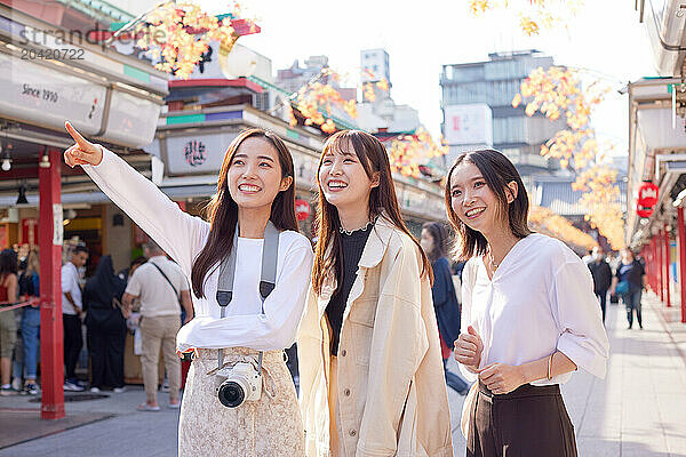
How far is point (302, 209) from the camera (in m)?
12.059
